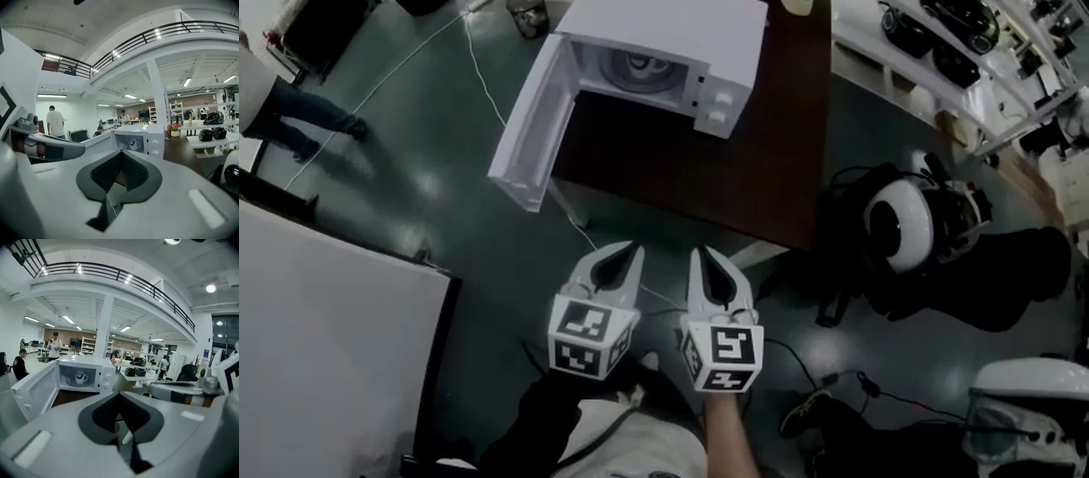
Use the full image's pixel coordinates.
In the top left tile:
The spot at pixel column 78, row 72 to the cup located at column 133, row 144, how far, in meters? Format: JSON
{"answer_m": 3.47}

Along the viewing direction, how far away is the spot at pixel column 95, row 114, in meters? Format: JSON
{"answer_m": 4.30}

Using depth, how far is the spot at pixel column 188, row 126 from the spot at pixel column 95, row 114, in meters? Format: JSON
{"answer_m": 4.37}

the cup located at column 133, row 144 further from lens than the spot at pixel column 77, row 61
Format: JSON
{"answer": false}

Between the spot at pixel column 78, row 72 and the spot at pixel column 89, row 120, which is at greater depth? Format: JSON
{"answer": "spot at pixel column 89, row 120"}

